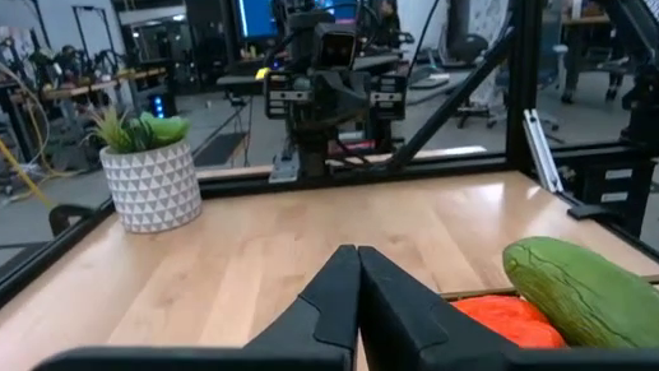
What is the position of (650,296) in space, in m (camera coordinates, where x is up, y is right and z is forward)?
(-0.040, 0.115, 0.148)

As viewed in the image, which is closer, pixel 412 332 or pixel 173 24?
pixel 412 332

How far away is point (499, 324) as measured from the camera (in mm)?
153

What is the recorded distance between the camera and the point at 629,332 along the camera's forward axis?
140 mm

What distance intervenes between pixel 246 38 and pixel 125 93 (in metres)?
4.791

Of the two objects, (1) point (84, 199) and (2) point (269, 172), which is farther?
(1) point (84, 199)

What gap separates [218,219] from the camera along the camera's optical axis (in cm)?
64.8

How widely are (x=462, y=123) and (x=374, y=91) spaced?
173.39 inches

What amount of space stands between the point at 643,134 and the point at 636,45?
154 mm

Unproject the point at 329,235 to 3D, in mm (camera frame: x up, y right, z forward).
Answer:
(-68, -1, 564)

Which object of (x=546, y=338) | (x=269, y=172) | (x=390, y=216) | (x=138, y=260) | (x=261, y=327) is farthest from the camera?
(x=269, y=172)

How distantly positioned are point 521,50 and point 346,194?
1.201 ft

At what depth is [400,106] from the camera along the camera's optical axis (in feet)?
1.817

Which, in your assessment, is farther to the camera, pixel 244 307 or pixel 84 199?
pixel 84 199

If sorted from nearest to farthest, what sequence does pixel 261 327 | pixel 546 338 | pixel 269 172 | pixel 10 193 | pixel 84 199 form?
pixel 546 338 → pixel 261 327 → pixel 269 172 → pixel 84 199 → pixel 10 193

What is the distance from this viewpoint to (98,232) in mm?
642

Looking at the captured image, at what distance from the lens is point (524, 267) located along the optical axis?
177mm

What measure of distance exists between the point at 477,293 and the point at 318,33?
35.1 centimetres

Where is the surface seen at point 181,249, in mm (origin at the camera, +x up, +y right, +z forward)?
(-89, -206, 564)

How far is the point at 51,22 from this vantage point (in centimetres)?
499.7

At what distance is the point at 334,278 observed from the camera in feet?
0.277

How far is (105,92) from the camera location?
200.53 inches

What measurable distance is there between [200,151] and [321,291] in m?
4.681
